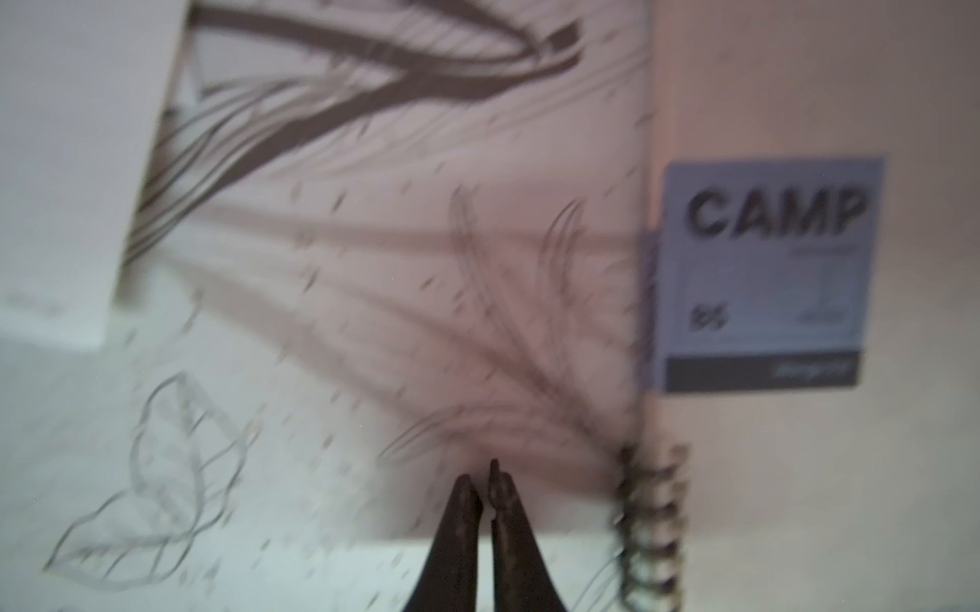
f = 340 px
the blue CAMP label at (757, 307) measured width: 6.0 centimetres.
